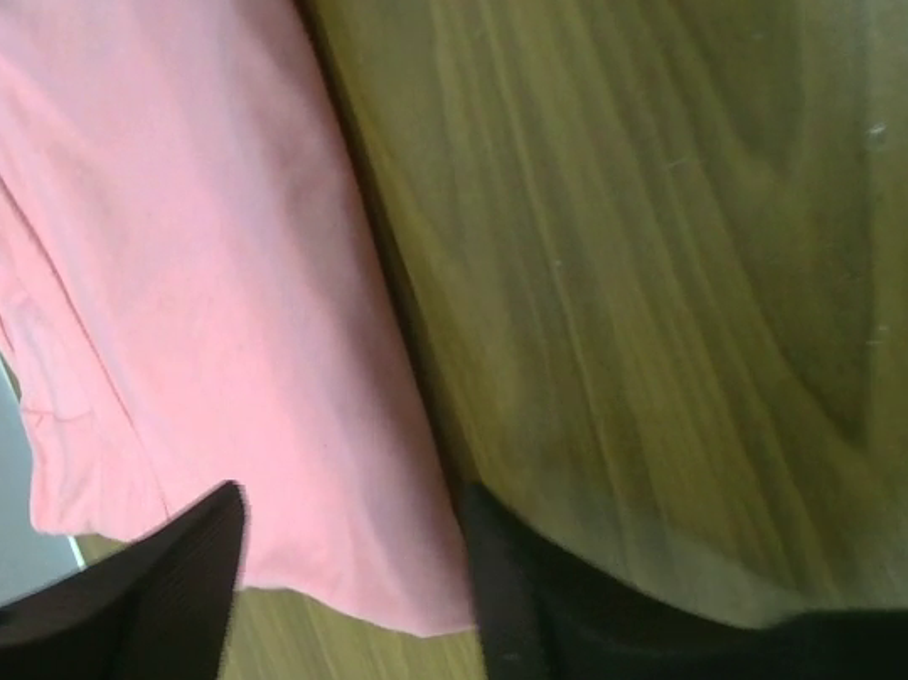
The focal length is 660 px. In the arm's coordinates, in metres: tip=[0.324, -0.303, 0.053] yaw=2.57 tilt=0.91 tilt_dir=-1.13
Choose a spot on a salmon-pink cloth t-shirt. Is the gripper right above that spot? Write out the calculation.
Salmon-pink cloth t-shirt: at (144, 211)
Going straight down, the gripper lands at: (450, 437)
Error right in the image ~ -0.131 m
Error up in the image ~ 0.044 m
Image right, in the arm's axes = (cos(yaw), sin(yaw)) = (cos(2.57), sin(2.57)) = (-0.841, 0.541)
Image up, in the arm's axes = (-sin(yaw), cos(yaw)) = (-0.541, -0.841)
Move = error right * image right + error up * image up = -0.131 * (-0.841, 0.541) + 0.044 * (-0.541, -0.841) = (0.086, -0.108) m
Goal = tip + move = (0.324, -0.303) + (0.086, -0.108) = (0.410, -0.411) m
Distance to move = sqrt(0.086**2 + (-0.108)**2) = 0.138 m
Lined up (within 0.02 m)? 0.138 >= 0.02, so no
